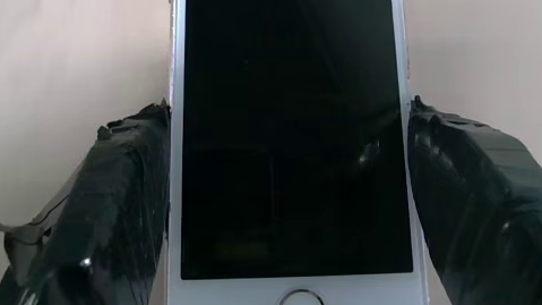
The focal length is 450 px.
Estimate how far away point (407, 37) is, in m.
0.12
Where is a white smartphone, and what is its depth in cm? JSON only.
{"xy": [297, 250], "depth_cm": 9.3}
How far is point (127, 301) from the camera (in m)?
0.07
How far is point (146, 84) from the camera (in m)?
0.11
